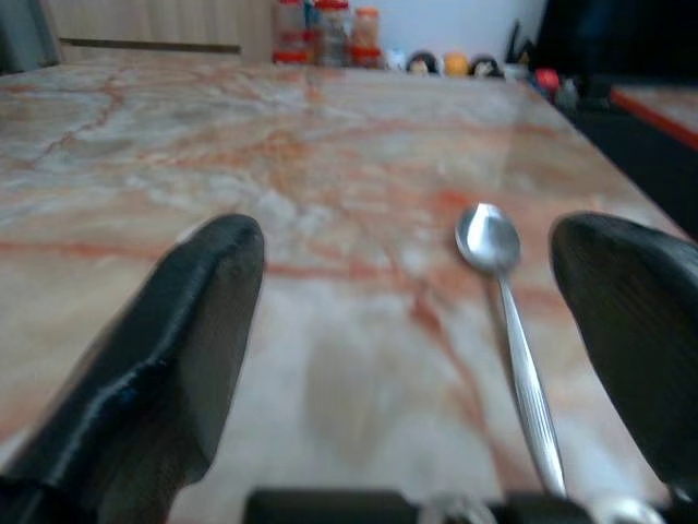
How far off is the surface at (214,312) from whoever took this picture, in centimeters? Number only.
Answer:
6.8
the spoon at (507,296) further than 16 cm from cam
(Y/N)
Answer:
Y.
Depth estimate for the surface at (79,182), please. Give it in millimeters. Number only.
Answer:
348
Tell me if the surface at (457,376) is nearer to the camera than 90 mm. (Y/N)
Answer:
N.
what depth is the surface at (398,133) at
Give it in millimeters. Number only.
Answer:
496
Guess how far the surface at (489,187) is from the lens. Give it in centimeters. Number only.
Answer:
36.5
